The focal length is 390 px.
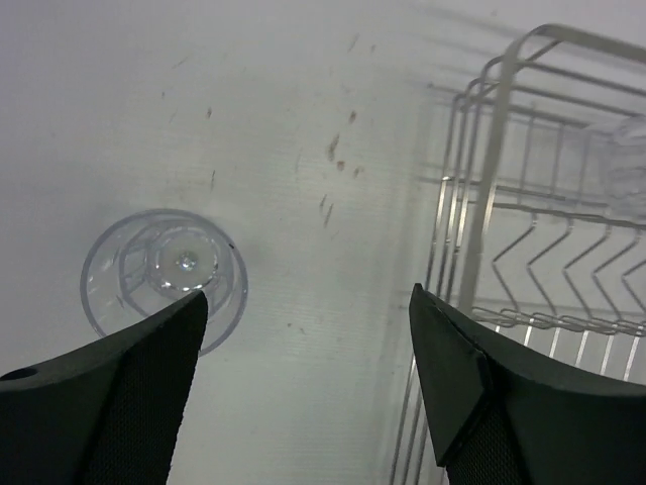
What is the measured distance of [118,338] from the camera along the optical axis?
96mm

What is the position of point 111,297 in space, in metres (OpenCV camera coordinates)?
(-0.158, 0.038, 0.284)

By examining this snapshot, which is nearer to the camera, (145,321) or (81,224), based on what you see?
(145,321)

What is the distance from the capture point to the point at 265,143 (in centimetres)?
29.3

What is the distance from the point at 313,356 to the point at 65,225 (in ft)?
0.679

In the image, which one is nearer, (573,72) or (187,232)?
(187,232)

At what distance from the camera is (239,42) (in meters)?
0.280

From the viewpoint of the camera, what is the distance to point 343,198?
1.022 feet

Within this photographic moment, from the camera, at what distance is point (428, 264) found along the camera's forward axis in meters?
0.334

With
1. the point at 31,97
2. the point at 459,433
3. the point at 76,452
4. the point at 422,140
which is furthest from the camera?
the point at 422,140

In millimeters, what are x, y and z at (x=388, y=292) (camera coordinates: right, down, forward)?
(49, 39, 330)

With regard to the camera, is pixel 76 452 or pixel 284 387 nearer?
pixel 76 452

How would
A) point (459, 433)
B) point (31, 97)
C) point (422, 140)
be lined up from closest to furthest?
point (459, 433), point (31, 97), point (422, 140)

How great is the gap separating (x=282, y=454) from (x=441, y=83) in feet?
1.093

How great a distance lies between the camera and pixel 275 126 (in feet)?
0.961

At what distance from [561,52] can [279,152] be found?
26.0cm

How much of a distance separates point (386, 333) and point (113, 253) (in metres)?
0.221

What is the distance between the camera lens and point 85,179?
27.0cm

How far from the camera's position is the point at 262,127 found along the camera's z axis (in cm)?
29.1

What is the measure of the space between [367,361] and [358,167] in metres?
0.162

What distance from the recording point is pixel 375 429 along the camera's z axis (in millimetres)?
345

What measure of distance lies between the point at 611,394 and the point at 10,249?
334 mm

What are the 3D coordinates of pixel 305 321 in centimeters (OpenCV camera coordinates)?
(-1.9, 6.1, 31.8)
